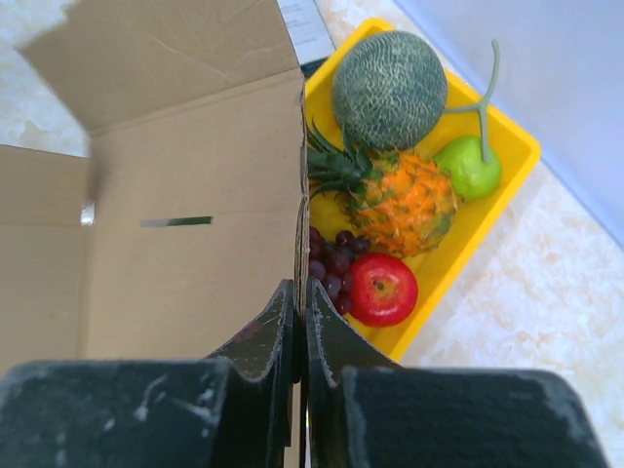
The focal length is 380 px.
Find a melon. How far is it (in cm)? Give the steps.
Pixel: (388, 85)
Edges: (390, 31), (390, 149)
Apparent size = 149 − 31 = 118 px
Real size ≈ 11.0 cm
Depth = focal length × real size ÷ apparent size = 380 × 11.0 ÷ 118 = 35.4 cm
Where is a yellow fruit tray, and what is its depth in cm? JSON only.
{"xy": [436, 268], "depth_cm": 40.1}
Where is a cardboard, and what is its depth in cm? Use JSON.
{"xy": [182, 90], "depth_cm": 20.5}
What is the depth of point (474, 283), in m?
0.448
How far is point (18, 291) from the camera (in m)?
0.236
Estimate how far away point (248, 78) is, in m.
0.189
